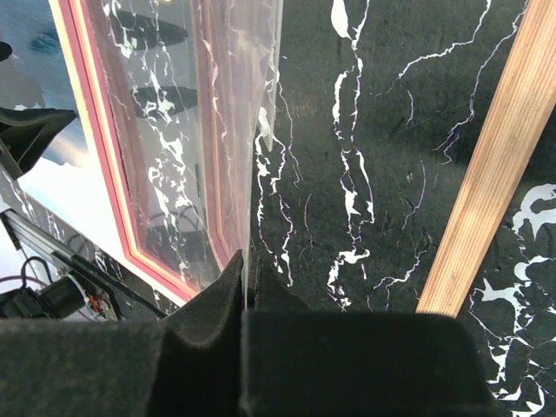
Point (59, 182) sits 19.1 inches from the camera.
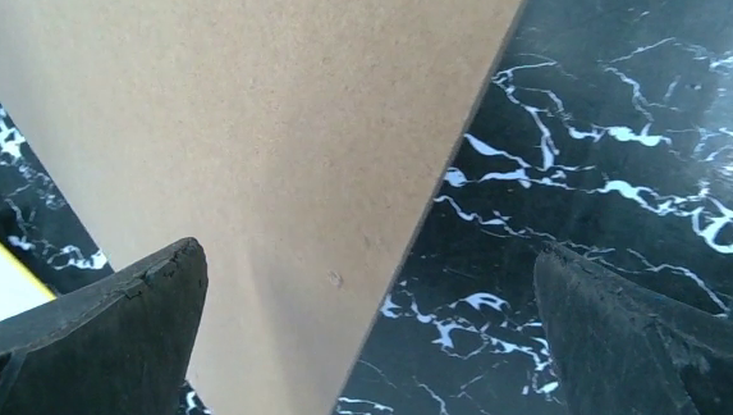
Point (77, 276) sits 20.5 inches from the camera.
